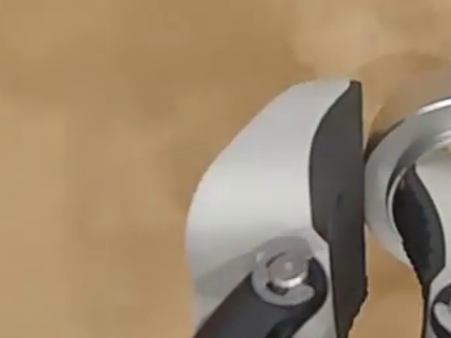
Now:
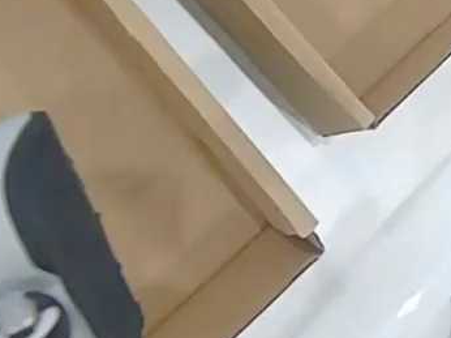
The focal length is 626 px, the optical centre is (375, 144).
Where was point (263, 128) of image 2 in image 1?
out of view
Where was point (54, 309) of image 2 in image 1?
on the gripper
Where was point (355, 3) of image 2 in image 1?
out of view
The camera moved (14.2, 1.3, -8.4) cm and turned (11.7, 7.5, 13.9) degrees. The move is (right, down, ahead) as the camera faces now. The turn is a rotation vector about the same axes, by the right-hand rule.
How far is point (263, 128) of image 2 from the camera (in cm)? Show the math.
Match in image 1: out of view, so can't triangulate
Depth ≈ 28.4 cm
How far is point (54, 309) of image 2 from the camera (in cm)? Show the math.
Match in image 1: it moves with the camera, so can't triangulate
Depth ≈ 7.6 cm
